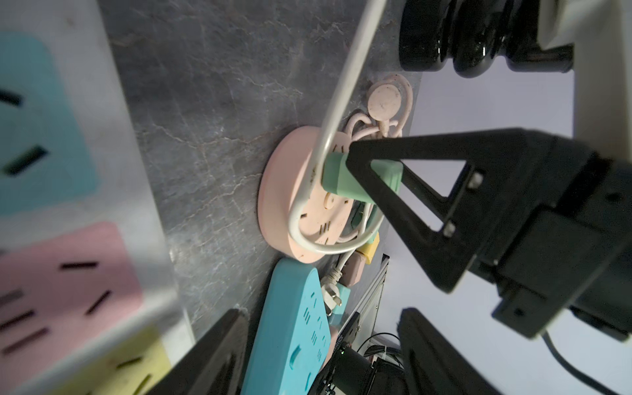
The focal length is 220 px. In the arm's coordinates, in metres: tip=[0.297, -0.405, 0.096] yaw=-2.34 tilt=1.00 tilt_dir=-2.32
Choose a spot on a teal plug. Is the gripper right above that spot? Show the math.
Teal plug: at (341, 184)
Going straight down, the gripper lands at: (214, 256)
Offset right in the image ≈ 0.068 m
Offset up in the image ≈ 0.029 m
Image right, in the arm's axes = (cos(yaw), sin(yaw)) = (cos(-2.34), sin(-2.34)) = (-0.696, -0.718)
Image up, in the arm's axes = (-sin(yaw), cos(yaw)) = (0.718, -0.696)
Move = offset right × image right + offset up × image up = 0.068 × (-0.696, -0.718) + 0.029 × (0.718, -0.696) = (-0.027, -0.069) m
New position = tip + move = (0.297, -0.405) + (-0.027, -0.069) = (0.270, -0.474) m
Length of the move = √((-0.027)² + (-0.069)²) = 0.074 m
Lined up (within 0.02 m)? 0.074 ≥ 0.02, so no
